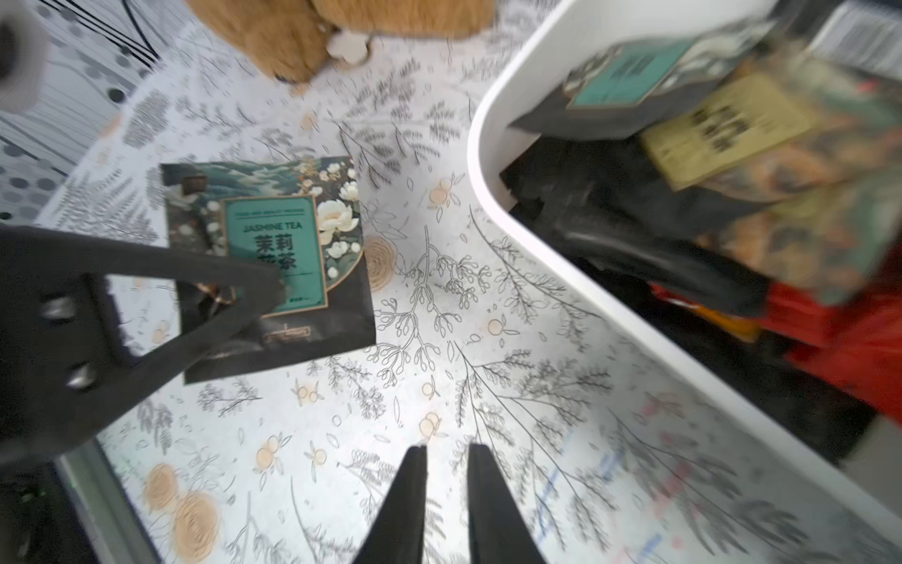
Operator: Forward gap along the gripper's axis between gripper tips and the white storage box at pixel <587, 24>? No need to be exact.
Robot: 6 in
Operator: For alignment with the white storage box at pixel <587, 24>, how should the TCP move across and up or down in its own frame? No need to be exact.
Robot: 3 in to the right, 5 in up
